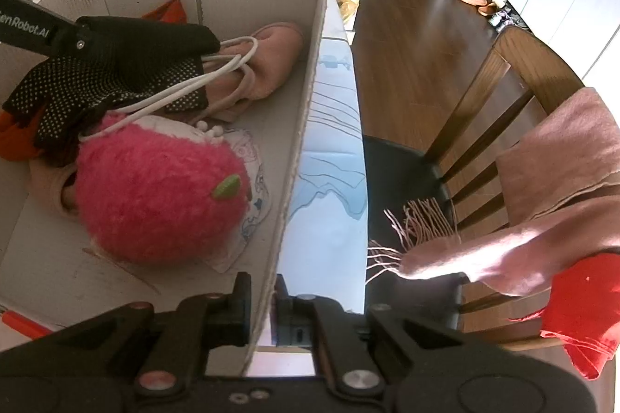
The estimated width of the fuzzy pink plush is 0.064 metres.
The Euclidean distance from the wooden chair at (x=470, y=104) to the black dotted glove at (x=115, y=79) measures 0.562 metres.
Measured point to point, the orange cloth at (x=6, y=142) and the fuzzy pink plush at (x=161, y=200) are 0.141 metres apart.
